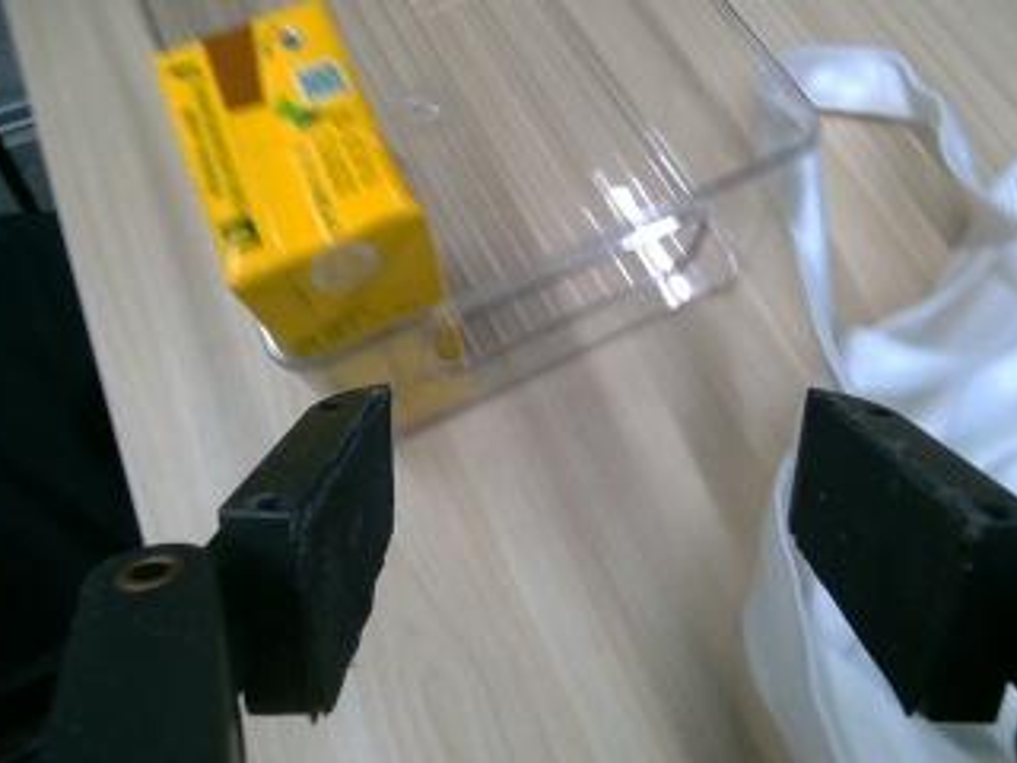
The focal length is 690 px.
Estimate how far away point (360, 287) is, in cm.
14.6
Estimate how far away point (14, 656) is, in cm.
25.9
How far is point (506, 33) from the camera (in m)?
0.302
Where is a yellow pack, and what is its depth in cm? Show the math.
Location: (316, 214)
Opposite edges: (209, 215), (385, 150)
Span in pixels = √((385 − 209)² + (215 − 150)²) = 188 px
True span ≈ 3.6 cm
Depth = focal length × true span ÷ span in pixels = 690 × 3.6 ÷ 188 = 13.2 cm
